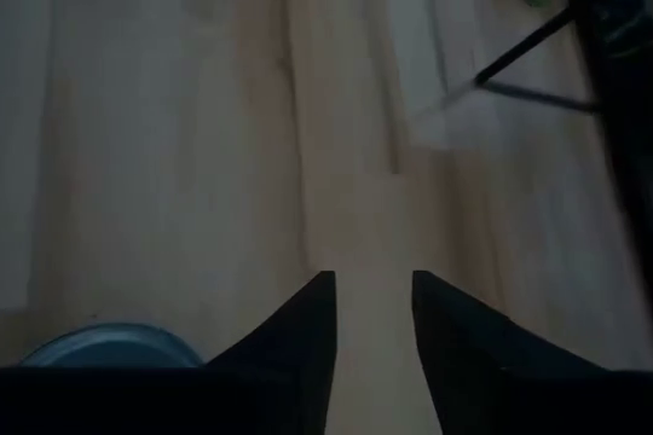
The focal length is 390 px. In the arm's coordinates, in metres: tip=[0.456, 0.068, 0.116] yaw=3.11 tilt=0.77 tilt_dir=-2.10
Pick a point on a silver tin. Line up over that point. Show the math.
Silver tin: pixel (104, 344)
Where the gripper would land: (261, 312)
Offset right in the image ≈ -0.072 m
Offset up in the image ≈ -0.016 m
Image right, in the arm's axes = (cos(yaw), sin(yaw)) = (cos(3.11), sin(3.11)) = (-1.000, 0.032)
Image up, in the arm's axes = (-sin(yaw), cos(yaw)) = (-0.032, -1.000)
Move = offset right * image right + offset up * image up = -0.072 * (-1.000, 0.032) + (-0.016) * (-0.032, -1.000) = (0.073, 0.014) m
New position = tip + move = (0.456, 0.068) + (0.073, 0.014) = (0.529, 0.082) m
Length of the move = sqrt(0.073^2 + 0.014^2) = 0.074 m
Lined up before moving (within 0.02 m)? 0.074 >= 0.02, so no
